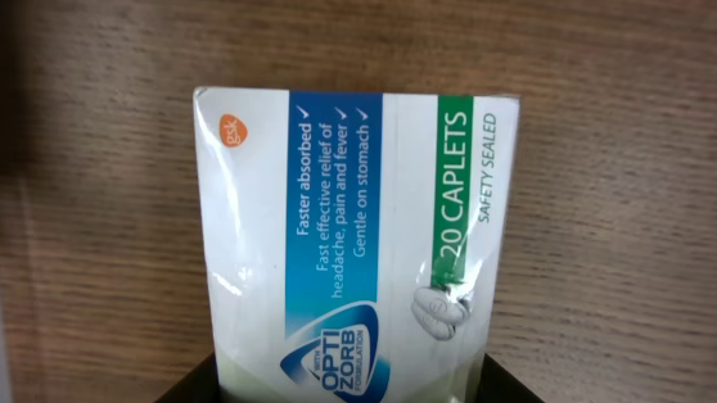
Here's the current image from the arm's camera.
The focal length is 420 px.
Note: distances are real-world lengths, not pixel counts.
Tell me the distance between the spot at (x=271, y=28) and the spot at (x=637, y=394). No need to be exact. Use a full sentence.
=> A string stretched from the spot at (x=271, y=28) to the spot at (x=637, y=394) would measure 0.15 metres.
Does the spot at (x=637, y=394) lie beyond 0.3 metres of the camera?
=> No.
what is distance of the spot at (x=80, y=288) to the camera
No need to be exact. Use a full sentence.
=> Seen from the camera, the spot at (x=80, y=288) lies at a depth of 0.12 metres.
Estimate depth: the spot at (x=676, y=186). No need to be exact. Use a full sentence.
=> The spot at (x=676, y=186) is at a depth of 0.11 metres.
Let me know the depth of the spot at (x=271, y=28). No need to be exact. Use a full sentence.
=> The spot at (x=271, y=28) appears at a camera distance of 0.10 metres.
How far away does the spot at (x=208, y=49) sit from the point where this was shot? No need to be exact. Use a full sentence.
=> The spot at (x=208, y=49) has a depth from the camera of 0.10 metres.
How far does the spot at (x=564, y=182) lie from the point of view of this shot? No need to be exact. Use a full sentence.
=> The distance from the camera to the spot at (x=564, y=182) is 0.11 metres.
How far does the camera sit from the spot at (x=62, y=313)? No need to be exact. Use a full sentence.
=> Looking through the camera, the spot at (x=62, y=313) is about 0.12 metres away.
